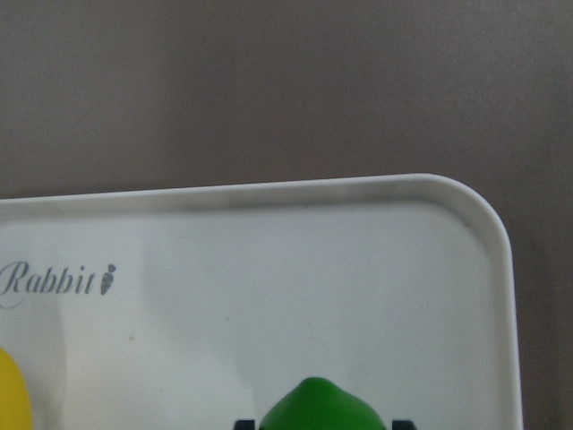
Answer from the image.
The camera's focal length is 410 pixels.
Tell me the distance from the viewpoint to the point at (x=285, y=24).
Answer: About 213 millimetres from the camera.
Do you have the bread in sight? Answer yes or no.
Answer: No.
